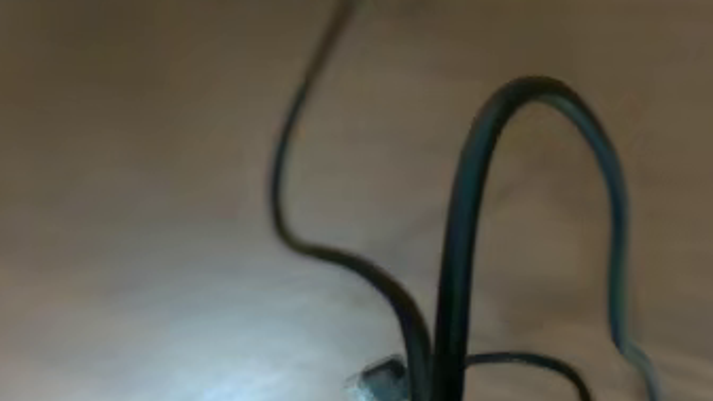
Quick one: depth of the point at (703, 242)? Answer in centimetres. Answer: 19.5cm.
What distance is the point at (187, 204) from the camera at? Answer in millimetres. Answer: 313mm.
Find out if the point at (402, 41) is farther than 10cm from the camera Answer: Yes.
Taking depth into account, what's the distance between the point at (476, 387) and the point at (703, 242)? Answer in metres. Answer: 0.094m.
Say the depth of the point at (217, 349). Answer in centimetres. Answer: 31.2cm.
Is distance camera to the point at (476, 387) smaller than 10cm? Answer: No.
